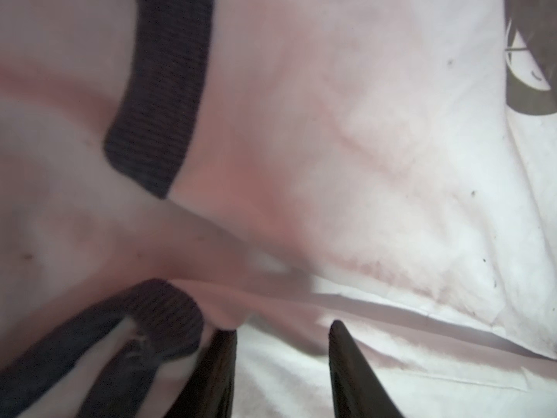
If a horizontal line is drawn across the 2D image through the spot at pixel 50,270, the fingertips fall below it.
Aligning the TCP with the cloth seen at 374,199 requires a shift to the right.
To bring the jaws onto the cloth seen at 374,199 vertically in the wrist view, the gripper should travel 0.034 m up.
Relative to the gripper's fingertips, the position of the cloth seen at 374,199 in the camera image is higher.
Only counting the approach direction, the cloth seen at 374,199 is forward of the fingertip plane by 0.034 m.
